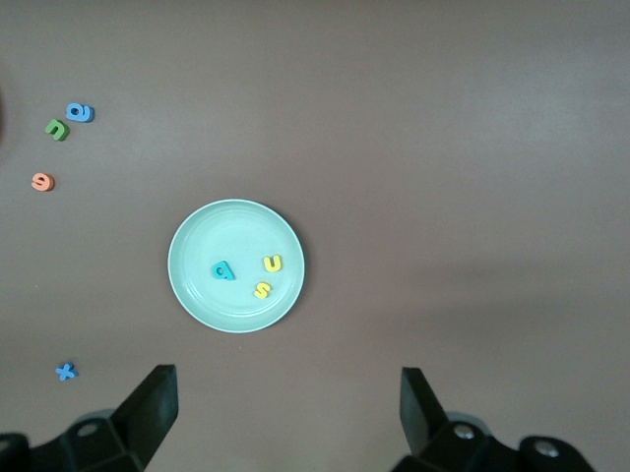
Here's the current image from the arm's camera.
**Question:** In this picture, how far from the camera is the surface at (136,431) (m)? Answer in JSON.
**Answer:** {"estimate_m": 0.116}

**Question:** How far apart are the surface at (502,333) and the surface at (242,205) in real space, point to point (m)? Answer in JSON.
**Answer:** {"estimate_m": 0.442}

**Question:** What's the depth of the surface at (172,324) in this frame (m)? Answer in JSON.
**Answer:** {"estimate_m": 0.591}

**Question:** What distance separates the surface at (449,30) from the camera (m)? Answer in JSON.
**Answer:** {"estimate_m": 0.526}

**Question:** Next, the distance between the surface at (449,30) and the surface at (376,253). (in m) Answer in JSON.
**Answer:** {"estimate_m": 0.329}

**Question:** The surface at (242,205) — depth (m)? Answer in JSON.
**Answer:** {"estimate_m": 0.544}

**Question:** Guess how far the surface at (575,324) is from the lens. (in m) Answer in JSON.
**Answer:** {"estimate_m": 0.584}

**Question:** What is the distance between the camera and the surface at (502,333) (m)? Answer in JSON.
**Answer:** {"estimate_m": 0.587}

